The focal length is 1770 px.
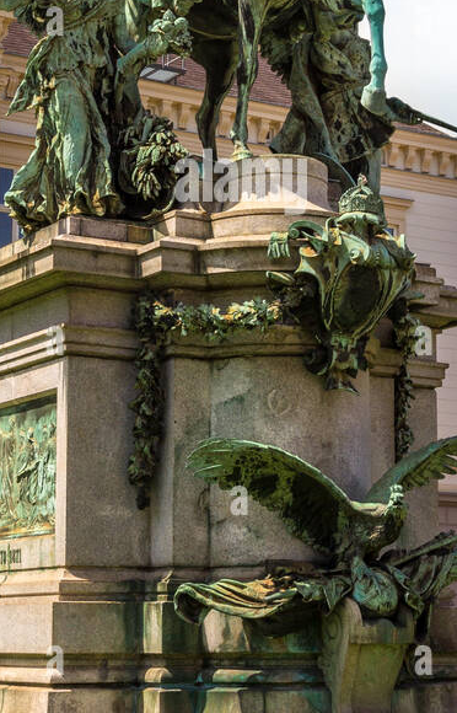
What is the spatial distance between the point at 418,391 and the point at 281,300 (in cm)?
193

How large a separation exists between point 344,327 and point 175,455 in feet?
4.09

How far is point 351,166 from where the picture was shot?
1208 centimetres

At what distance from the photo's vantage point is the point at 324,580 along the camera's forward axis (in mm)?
9983

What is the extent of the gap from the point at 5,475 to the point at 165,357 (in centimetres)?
159

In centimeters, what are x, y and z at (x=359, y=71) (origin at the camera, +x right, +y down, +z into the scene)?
(89, -194, 1201)

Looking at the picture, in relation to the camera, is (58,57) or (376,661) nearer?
(376,661)

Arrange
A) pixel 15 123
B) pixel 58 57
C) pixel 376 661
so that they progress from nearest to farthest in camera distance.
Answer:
pixel 376 661
pixel 58 57
pixel 15 123

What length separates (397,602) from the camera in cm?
993

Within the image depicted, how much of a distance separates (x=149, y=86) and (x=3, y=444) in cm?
2606

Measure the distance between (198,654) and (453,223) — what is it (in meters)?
37.6

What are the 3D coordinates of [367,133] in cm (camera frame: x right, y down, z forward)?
(97, -154, 1219)

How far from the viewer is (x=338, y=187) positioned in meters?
11.8

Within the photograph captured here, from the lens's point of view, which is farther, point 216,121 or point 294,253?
point 216,121

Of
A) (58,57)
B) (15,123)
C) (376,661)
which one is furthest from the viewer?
(15,123)

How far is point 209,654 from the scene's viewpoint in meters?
10.2

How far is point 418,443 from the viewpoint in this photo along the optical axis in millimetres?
11719

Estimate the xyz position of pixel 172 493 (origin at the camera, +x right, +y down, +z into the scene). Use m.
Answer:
(-0.33, 0.80, 10.41)

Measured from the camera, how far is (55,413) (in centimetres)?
1070

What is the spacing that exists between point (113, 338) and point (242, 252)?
3.03ft

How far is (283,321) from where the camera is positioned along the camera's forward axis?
10406mm

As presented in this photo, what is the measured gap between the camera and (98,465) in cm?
1049
